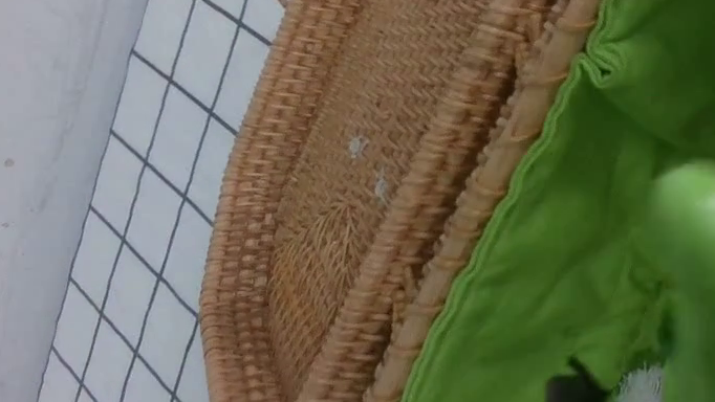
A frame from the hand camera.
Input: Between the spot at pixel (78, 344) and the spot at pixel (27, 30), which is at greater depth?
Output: The spot at pixel (78, 344) lies farther out.
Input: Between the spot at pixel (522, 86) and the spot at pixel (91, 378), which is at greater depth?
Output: The spot at pixel (91, 378) lies farther out.
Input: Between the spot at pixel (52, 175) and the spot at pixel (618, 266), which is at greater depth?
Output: The spot at pixel (52, 175) lies farther out.
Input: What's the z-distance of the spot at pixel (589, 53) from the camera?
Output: It's 0.194 metres away.
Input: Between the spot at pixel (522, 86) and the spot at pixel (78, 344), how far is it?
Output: 0.450 metres or so.
